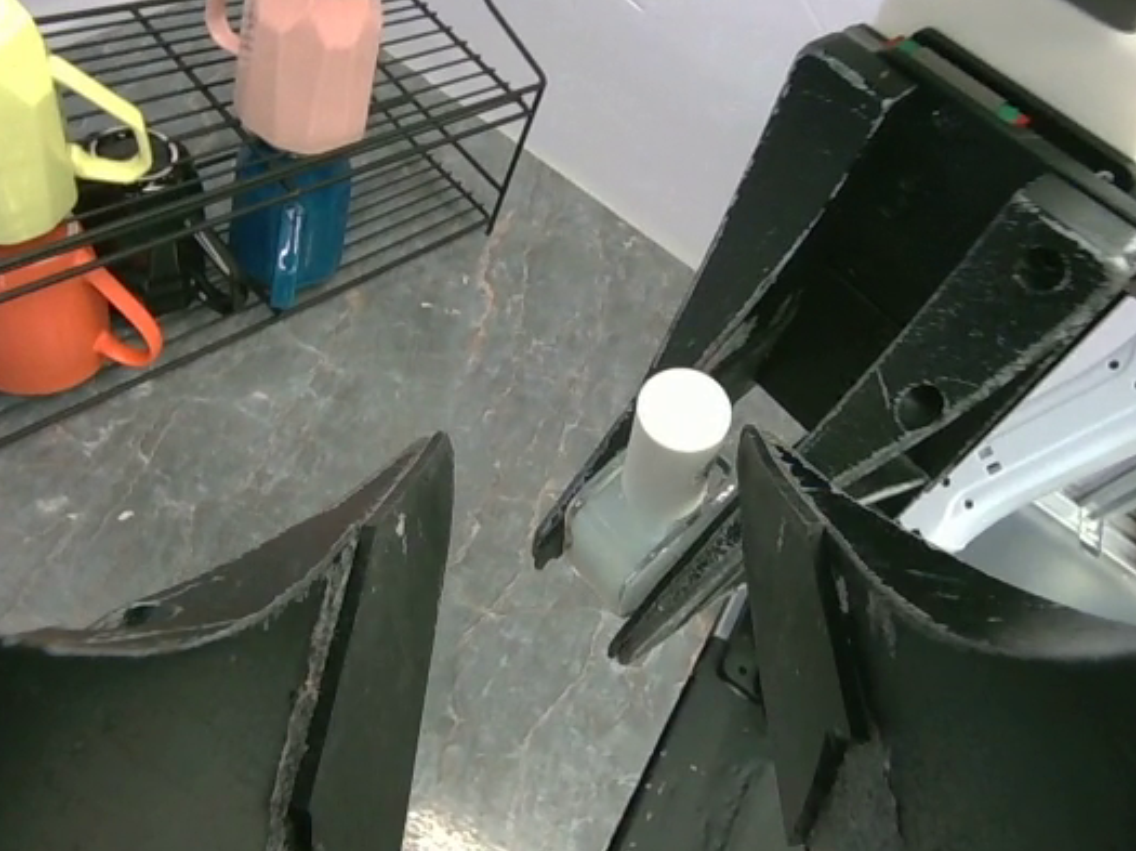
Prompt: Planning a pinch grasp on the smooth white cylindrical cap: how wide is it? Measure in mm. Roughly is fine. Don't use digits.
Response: fourteen millimetres

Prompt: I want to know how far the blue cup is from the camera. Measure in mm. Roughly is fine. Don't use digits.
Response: five hundred seventy-four millimetres

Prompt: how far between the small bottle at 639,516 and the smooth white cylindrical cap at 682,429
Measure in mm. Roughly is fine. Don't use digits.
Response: thirty-five millimetres

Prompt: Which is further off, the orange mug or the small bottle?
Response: the orange mug

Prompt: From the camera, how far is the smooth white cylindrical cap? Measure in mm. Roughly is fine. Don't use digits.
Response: one hundred thirty-seven millimetres

